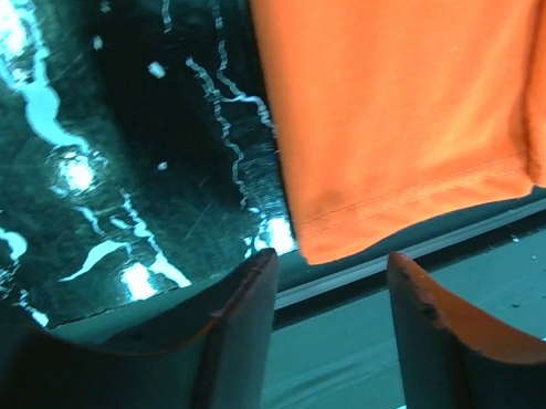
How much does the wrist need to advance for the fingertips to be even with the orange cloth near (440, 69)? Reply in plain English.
Projected onto the approach axis, the distance from the fingertips to the orange cloth near (440, 69) comes to 5.2 centimeters.
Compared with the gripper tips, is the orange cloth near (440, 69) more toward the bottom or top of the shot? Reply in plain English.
The orange cloth near (440, 69) is nearer the top of the shot than the gripper tips.
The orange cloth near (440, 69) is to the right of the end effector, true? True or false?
true
